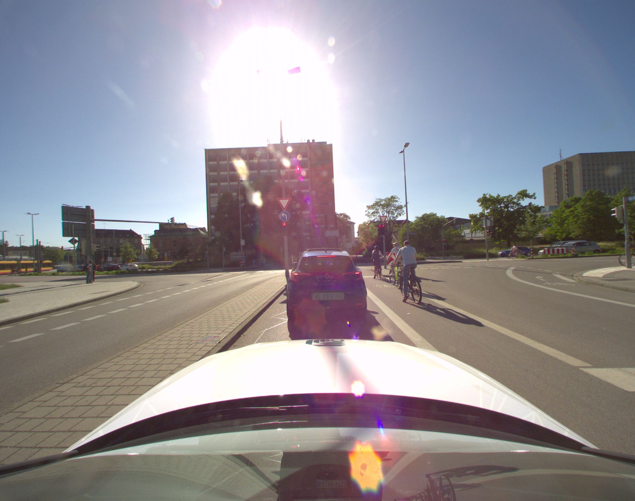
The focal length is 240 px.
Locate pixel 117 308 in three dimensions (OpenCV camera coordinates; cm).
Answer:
(-635, 184, 739)

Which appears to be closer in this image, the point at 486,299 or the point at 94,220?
the point at 486,299

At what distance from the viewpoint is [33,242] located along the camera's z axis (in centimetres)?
5771

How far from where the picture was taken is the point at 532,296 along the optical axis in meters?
7.18

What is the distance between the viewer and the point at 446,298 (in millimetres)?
7296

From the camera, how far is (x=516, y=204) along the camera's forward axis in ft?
151

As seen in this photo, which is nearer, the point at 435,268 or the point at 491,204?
the point at 435,268

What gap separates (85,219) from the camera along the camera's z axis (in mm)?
19105

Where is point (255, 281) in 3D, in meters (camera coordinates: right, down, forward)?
(-3.55, 1.73, 12.73)

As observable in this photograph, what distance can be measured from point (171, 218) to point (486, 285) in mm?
29875

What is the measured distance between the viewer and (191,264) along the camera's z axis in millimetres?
61506

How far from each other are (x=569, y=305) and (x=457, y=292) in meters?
2.65

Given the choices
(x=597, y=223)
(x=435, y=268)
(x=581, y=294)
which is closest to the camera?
(x=581, y=294)

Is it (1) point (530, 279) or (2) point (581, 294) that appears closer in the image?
(2) point (581, 294)

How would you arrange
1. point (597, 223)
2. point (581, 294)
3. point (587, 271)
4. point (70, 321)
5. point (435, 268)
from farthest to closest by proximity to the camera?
point (597, 223), point (435, 268), point (587, 271), point (581, 294), point (70, 321)

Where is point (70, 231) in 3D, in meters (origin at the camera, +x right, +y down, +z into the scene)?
(-19.57, -1.35, 18.48)

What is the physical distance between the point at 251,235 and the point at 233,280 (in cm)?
3677

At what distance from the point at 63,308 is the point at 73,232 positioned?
50.4ft

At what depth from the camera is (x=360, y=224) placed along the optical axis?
258ft

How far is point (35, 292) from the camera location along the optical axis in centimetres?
1416

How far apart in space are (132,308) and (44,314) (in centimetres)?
278

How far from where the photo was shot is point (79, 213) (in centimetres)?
1894

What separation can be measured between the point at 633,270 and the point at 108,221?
34.3 meters
